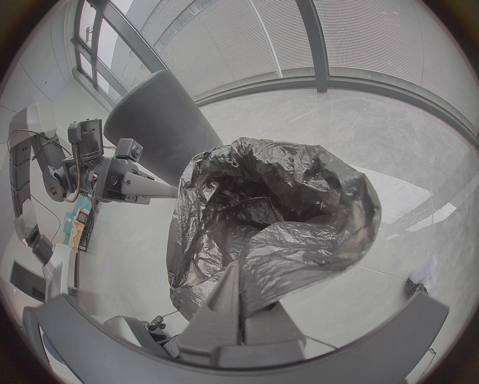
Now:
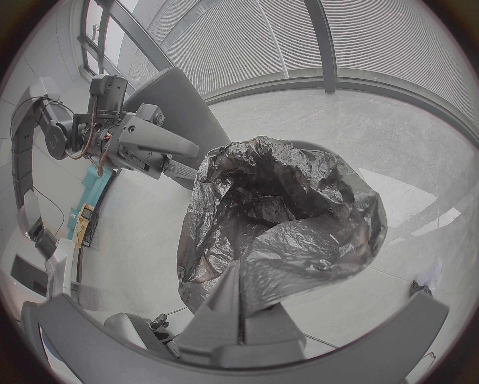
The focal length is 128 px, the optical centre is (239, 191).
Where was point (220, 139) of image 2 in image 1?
[211, 140]
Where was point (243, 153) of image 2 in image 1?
[226, 155]
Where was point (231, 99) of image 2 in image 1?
[224, 100]
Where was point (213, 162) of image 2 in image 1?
[198, 167]
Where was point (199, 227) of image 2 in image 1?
[185, 232]
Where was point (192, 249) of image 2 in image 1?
[180, 255]
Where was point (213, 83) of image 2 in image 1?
[206, 84]
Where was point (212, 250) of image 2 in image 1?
[200, 254]
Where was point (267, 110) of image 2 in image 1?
[259, 110]
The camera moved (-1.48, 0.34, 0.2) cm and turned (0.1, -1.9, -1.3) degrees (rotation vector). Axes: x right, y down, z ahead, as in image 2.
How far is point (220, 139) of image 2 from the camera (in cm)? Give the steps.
Match in image 1: (211, 140)
Lens distortion: small
With the camera's turn undone = (211, 140) rotated by (-0.1, 1.9, 1.3) degrees = (217, 140)
Disparity in x = 217 - 220 = -3 px, too small to triangulate
Estimated depth ≈ 48.1 cm
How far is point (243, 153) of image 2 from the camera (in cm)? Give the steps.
Match in image 1: (226, 155)
Lens distortion: small
With the camera's turn undone = (226, 155) rotated by (-0.1, 1.9, 1.3) degrees = (231, 155)
Disparity in x = 231 - 243 = -12 px
Pixels from centre = 231 - 239 = -8 px
Depth = (focal length × move right - pixels from centre × move ahead) / disparity = (128 × (-1.48) - (-8) × 0.2) / (-12) = (-189.44 - (-1.6)) / (-12) = -187.84 / (-12) = 15.7 cm
